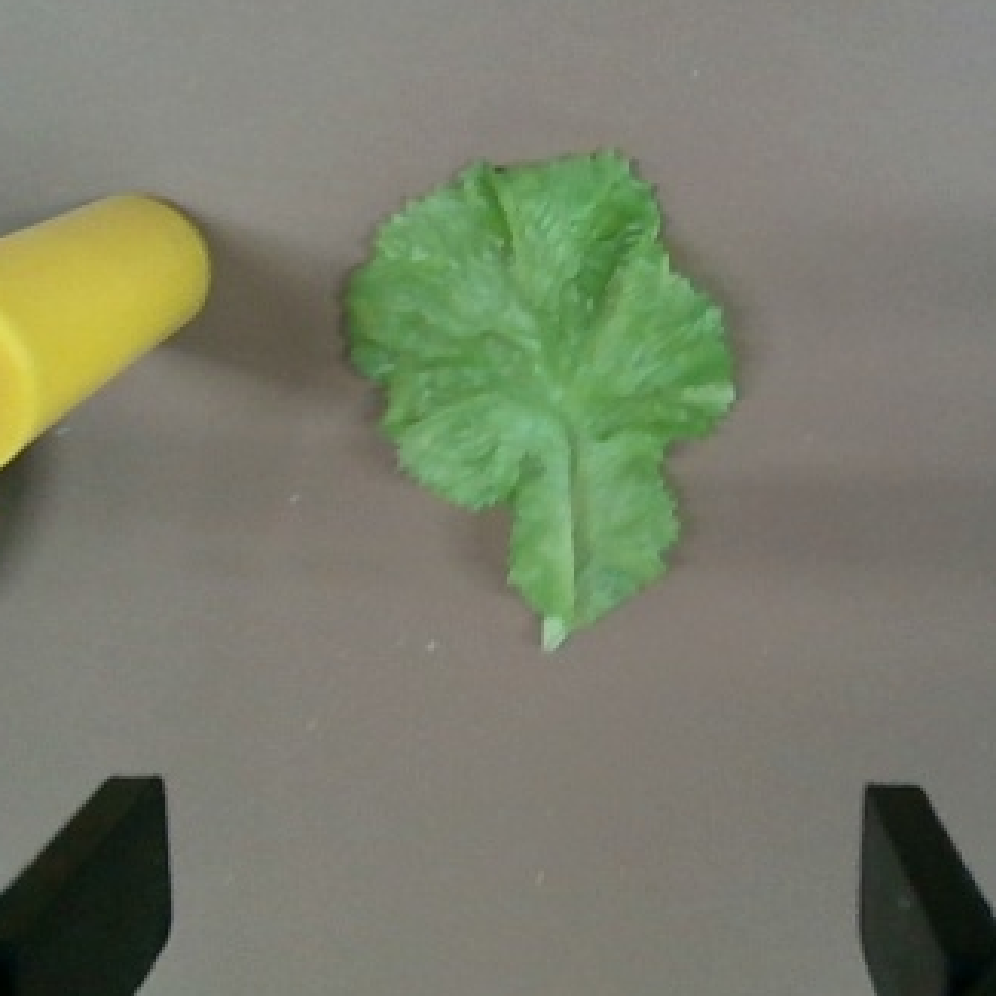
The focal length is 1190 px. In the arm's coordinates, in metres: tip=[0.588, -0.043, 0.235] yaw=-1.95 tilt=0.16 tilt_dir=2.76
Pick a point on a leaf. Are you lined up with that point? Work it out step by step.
Leaf: pixel (523, 322)
Going straight down, the gripper lands at: (562, 375)
Offset right in the picture ≈ -0.012 m
Offset up in the picture ≈ 0.018 m
Picture right, in the arm's axes = (cos(yaw), sin(yaw)) = (cos(-1.95), sin(-1.95)) = (-0.370, -0.929)
Picture up, in the arm's axes = (-sin(yaw), cos(yaw)) = (0.929, -0.370)
Move = offset right · picture right + offset up · picture up = -0.012 · (-0.370, -0.929) + 0.018 · (0.929, -0.370) = (0.021, 0.004) m
Target = tip + move = (0.588, -0.043) + (0.021, 0.004) = (0.609, -0.039) m
Distance to move = √(0.021² + 0.004²) = 0.021 m
Lined up (within 0.02 m)? 0.021 ≥ 0.02, so no
